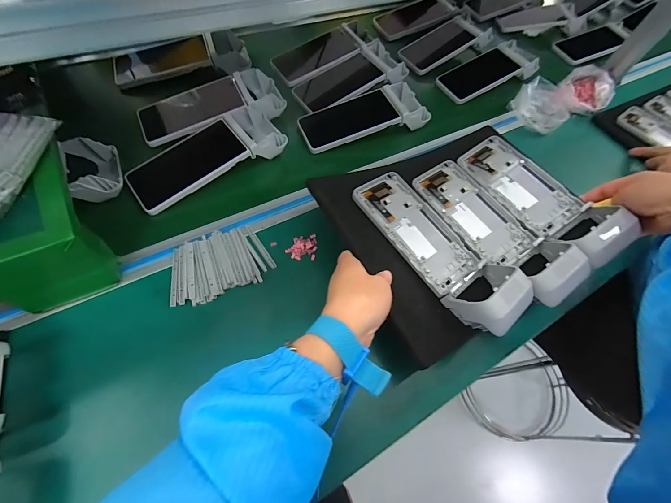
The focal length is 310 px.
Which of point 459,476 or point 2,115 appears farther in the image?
point 459,476

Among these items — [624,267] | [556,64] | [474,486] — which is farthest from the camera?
[474,486]

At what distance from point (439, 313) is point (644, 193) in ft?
0.893

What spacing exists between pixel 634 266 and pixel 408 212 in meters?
0.361

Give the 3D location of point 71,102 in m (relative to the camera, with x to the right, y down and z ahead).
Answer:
(-0.532, -0.301, 0.624)

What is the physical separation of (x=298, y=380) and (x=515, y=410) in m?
1.232

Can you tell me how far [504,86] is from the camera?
0.652 m

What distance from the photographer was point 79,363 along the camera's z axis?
0.330 m

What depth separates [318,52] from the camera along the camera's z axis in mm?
777

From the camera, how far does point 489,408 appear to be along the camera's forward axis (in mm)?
1143

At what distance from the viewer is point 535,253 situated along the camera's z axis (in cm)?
40.4

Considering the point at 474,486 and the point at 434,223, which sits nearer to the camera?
the point at 434,223

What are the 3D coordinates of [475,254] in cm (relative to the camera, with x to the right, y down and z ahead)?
(17.3, 0.4, 38.3)

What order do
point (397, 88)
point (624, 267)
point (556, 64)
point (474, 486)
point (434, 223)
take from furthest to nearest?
point (474, 486), point (556, 64), point (397, 88), point (624, 267), point (434, 223)

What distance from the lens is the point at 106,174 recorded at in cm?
43.9

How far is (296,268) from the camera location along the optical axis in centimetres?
40.3

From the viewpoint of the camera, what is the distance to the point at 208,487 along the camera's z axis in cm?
16.2

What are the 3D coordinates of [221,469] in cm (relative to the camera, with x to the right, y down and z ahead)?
(-6.2, 11.8, 16.7)

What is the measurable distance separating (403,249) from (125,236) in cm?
37.8

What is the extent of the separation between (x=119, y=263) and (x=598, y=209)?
0.606 metres

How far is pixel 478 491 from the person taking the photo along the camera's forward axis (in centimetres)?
100.6

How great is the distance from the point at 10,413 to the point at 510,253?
0.560 m

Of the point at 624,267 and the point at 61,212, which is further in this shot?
the point at 624,267
